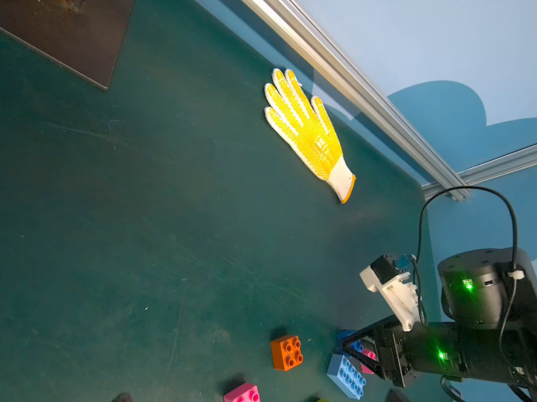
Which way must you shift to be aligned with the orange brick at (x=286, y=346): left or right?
Right, judging by the image.
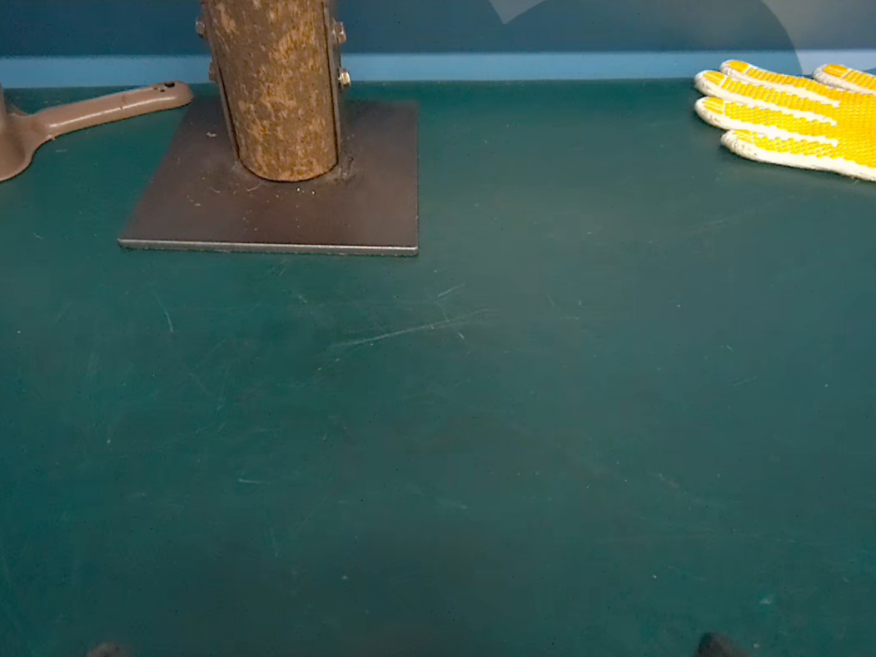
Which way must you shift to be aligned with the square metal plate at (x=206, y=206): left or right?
Left, judging by the image.
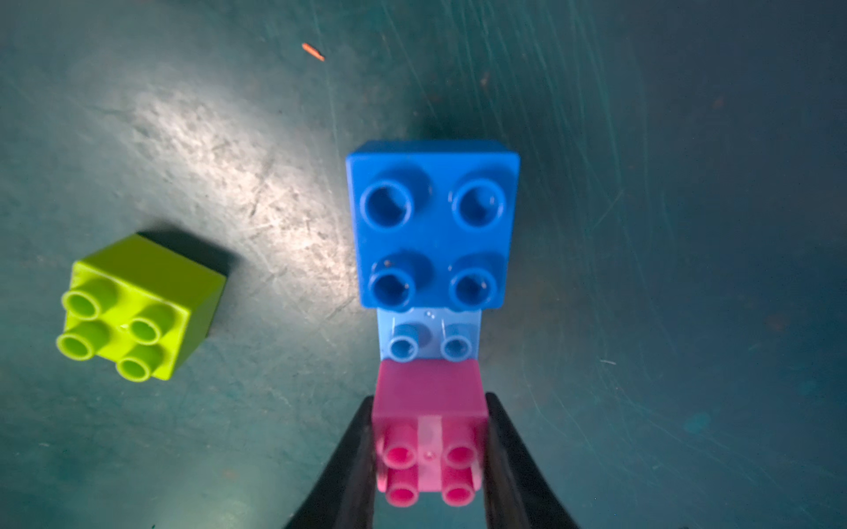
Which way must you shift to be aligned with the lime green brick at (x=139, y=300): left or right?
Left, judging by the image.
